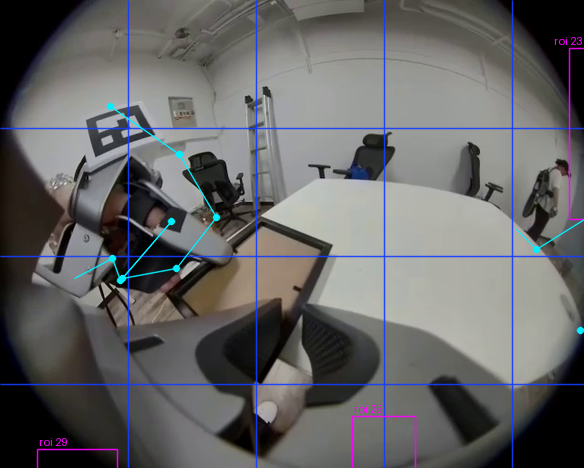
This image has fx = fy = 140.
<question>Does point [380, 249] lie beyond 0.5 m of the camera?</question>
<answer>no</answer>
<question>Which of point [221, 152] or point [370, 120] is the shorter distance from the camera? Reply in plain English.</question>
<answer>It's point [370, 120].</answer>
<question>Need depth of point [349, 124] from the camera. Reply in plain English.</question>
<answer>Point [349, 124] sits about 1.50 m away.</answer>
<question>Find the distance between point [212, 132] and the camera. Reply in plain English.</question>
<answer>Around 2.04 m.</answer>
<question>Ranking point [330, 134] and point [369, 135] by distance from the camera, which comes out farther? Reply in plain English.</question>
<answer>Point [330, 134] is farther.</answer>
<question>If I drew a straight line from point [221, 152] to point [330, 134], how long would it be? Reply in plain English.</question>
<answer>That's roughly 2.08 m.</answer>
